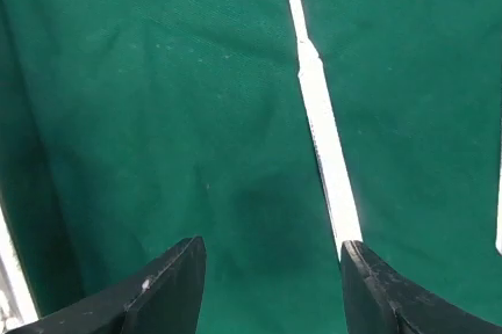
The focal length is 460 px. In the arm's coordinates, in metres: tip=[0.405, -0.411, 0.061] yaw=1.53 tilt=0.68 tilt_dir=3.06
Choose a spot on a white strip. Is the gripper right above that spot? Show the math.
White strip: at (336, 182)
Where the gripper would land: (272, 219)
Error right in the image ≈ 0.025 m
Error up in the image ≈ 0.014 m
Image right, in the arm's axes = (cos(yaw), sin(yaw)) = (cos(1.53), sin(1.53)) = (0.041, 0.999)
Image up, in the arm's axes = (-sin(yaw), cos(yaw)) = (-0.999, 0.041)
Move = error right · image right + error up · image up = 0.025 · (0.041, 0.999) + 0.014 · (-0.999, 0.041) = (-0.013, 0.026) m
Goal = tip + move = (0.405, -0.411) + (-0.013, 0.026) = (0.392, -0.385) m
Distance to move = √((-0.013)² + 0.026²) = 0.029 m
Lined up (within 0.02 m)? 0.029 ≥ 0.02, so no
